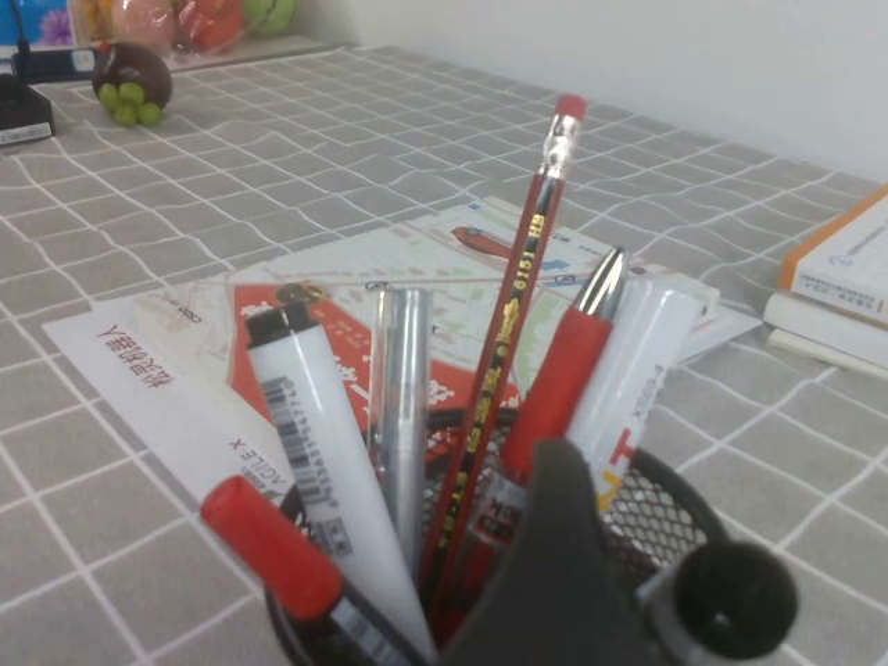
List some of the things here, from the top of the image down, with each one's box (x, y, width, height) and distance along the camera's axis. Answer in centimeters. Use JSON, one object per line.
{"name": "green grape toy", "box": [93, 43, 79, 85], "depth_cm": 71.7}
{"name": "red pencil", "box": [420, 96, 166, 524], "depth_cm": 19.6}
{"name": "white book", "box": [780, 187, 108, 138], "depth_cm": 42.7}
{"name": "red pen", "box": [433, 248, 193, 392], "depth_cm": 18.7}
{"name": "white marker", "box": [566, 278, 133, 233], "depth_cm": 17.7}
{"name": "clear plastic tube", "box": [368, 289, 65, 291], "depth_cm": 18.6}
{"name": "white book", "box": [763, 293, 125, 77], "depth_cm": 43.2}
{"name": "white marker", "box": [247, 302, 189, 360], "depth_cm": 16.2}
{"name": "white book", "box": [769, 329, 119, 51], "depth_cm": 43.6}
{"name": "red marker", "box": [201, 476, 225, 190], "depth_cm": 14.1}
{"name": "white marker", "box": [635, 541, 164, 125], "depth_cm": 10.9}

